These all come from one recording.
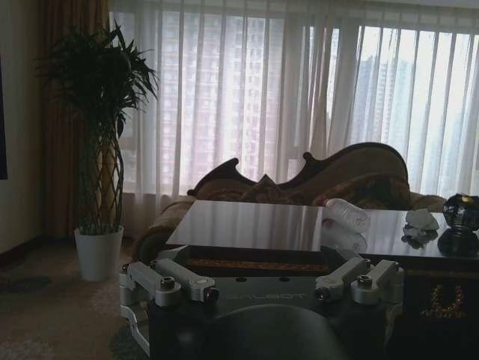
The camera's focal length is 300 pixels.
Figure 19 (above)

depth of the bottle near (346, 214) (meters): 0.7
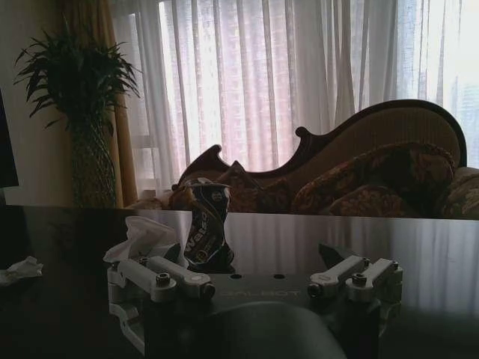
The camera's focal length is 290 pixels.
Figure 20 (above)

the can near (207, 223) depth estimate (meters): 0.3
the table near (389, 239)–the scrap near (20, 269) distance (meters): 0.5
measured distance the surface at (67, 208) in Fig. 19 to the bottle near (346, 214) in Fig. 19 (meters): 2.6
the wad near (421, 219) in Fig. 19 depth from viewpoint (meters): 0.8
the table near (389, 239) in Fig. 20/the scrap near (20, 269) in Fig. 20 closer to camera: scrap
